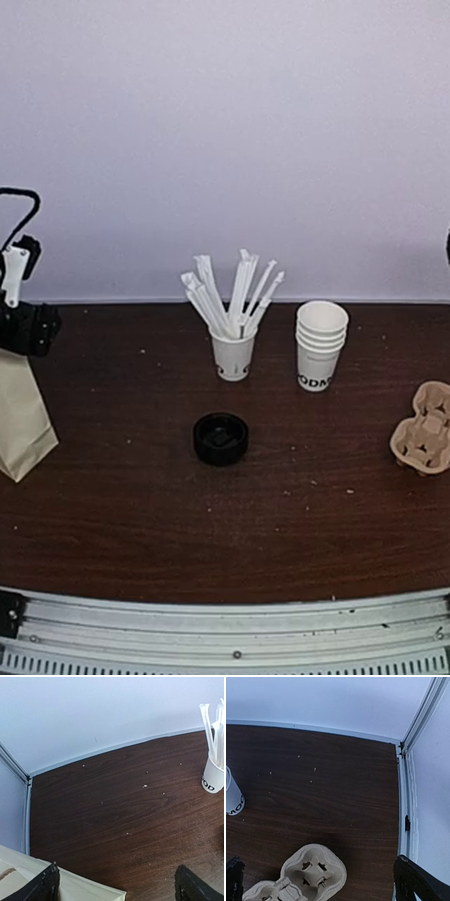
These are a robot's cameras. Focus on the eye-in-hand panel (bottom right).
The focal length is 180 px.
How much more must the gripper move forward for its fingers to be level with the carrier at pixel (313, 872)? ~146 millimetres.
